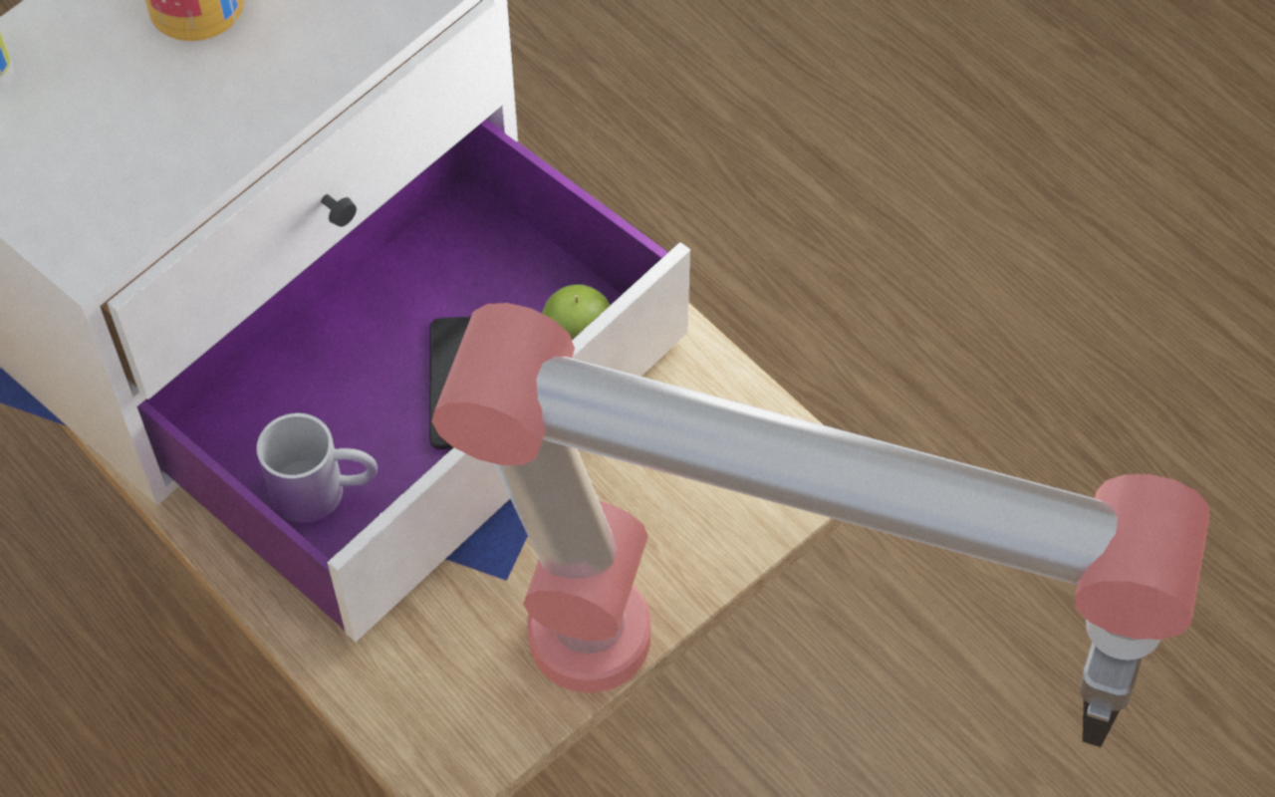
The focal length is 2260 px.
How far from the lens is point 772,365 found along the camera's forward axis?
2.915 m

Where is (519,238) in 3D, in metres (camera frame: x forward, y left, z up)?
(2.238, 0.117, 0.158)

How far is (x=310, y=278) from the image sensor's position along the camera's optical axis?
2159mm

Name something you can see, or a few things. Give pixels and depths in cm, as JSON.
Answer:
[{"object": "mug", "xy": [306, 467], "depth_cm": 209.6}]

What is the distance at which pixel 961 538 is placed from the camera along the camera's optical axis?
163.8 centimetres

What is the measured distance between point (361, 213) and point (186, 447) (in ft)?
0.864

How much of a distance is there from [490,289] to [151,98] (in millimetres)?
412

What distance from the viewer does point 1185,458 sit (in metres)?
2.839

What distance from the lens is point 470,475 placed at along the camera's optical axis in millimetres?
1985

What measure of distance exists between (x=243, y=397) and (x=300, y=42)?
36.3cm

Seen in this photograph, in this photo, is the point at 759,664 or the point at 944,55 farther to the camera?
the point at 944,55

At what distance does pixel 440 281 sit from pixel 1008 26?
130.1 centimetres

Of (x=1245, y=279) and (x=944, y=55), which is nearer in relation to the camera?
(x=1245, y=279)

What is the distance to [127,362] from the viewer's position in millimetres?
1934

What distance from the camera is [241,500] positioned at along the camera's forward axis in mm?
1970

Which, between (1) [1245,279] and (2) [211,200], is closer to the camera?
(2) [211,200]

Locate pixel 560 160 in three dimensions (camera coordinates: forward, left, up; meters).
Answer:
(3.091, 0.105, 0.324)

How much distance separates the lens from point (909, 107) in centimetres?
313.7
